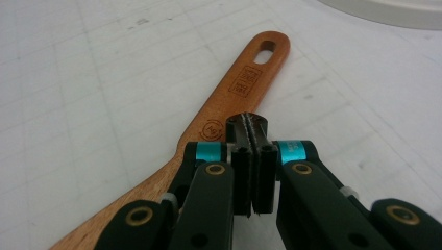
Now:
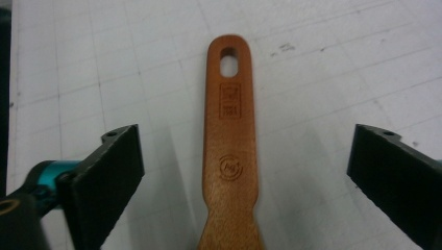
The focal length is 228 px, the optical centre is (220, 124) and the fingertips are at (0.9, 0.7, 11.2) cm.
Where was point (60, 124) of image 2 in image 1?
out of view
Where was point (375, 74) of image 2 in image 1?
[210, 28]
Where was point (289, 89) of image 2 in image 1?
[138, 49]
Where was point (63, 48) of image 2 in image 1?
out of view
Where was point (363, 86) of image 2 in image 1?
[198, 38]
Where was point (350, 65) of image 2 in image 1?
[191, 25]
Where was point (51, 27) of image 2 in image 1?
out of view
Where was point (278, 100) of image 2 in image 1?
[129, 58]
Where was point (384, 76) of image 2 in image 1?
[217, 28]
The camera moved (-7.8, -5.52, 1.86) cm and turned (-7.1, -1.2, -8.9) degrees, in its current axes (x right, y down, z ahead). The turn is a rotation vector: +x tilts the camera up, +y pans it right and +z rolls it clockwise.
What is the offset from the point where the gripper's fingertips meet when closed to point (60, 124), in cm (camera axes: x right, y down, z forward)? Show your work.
Match in image 1: out of view, so can't triangulate
Estimated depth ~ 12.1 cm
Right of the camera = (x - centre x) * depth / focal length = (60 - 220) * 12.1 / 228 = -8.5 cm
Down from the camera = (y - centre y) * depth / focal length = (124 - 124) * 12.1 / 228 = 0.0 cm
From the fingertips = (right, down, depth) - fingertips = (-8.5, 0.0, 12.1) - (0.9, 0.7, 11.2) = (-9.4, -0.7, 0.9) cm
Between the fingers? no
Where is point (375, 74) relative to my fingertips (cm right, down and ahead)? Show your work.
Match in image 1: (210, 28)
Lens distortion: small
Without the rotation = (210, 28) rotated by (7.1, 1.2, 8.9) degrees = (232, -7)
Disparity in x = 232 - 375 = -143 px
Pixels from centre = 232 - 220 = 12 px
Depth = (focal length * move right - pixels from centre * move ahead) / disparity = (228 * (-7.8) - 12 * 1.86) / (-143) = (-1778.4 - 22.32) / (-143) = -1800.72 / (-143) = 12.6 cm
Right of the camera = (x - centre x) * depth / focal length = (375 - 220) * 12.6 / 228 = 8.6 cm
Down from the camera = (y - centre y) * depth / focal length = (74 - 124) * 12.6 / 228 = -2.8 cm
From the fingertips = (right, down, depth) - fingertips = (8.6, -2.8, 12.6) - (0.9, 0.7, 11.2) = (7.7, -3.5, 1.4) cm
Between the fingers? no
